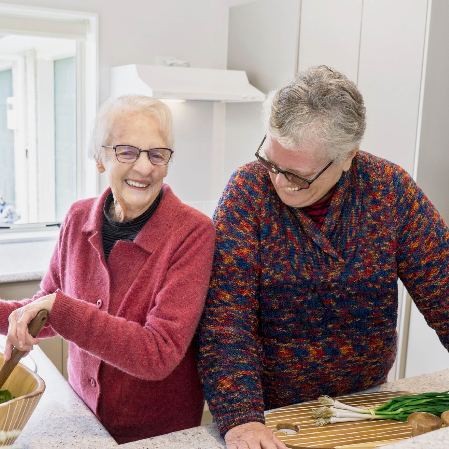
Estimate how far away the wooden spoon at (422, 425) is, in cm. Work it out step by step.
Opposite edges: (410, 425), (439, 417)
Physical size across the view ≈ 5.0 cm
Size in pixels = √((439 − 410)² + (425 − 417)²) = 30 px
Focal length ≈ 580 px
Distance = focal length × physical size ÷ size in pixels = 580 × 5.0 ÷ 30 = 96.7 cm
